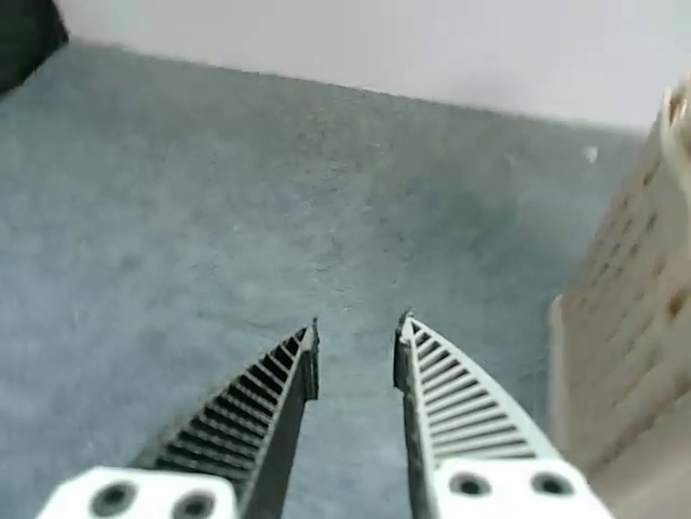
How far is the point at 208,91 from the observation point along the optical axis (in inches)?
17.45

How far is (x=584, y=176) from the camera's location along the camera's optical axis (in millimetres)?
367

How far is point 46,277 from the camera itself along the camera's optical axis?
317 millimetres

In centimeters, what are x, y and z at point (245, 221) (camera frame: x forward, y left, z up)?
(34.5, 7.1, 2.7)

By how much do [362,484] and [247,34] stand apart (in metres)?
0.426

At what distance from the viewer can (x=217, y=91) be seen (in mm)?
443

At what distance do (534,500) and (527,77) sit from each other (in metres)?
0.442

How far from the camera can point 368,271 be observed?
31.6 centimetres

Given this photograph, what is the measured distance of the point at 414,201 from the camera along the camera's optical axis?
1.161 feet

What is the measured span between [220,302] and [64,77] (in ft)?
1.048

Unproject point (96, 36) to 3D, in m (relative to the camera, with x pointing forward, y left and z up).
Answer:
(0.536, 0.273, 0.245)

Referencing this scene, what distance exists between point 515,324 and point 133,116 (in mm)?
350

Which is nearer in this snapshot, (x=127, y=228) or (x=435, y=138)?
(x=127, y=228)

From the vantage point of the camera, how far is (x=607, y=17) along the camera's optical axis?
38.4 centimetres

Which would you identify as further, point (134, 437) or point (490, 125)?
point (490, 125)

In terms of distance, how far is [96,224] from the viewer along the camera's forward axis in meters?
0.344

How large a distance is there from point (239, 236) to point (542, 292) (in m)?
0.202

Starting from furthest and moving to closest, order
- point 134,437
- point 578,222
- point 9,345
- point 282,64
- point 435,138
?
1. point 282,64
2. point 435,138
3. point 578,222
4. point 9,345
5. point 134,437

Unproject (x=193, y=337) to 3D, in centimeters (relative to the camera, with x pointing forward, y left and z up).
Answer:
(28.9, 9.0, -4.6)

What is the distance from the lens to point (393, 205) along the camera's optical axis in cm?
35.1

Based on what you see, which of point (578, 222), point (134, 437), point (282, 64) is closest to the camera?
point (134, 437)

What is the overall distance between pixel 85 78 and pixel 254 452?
1.592 feet

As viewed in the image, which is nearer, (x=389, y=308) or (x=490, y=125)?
(x=389, y=308)
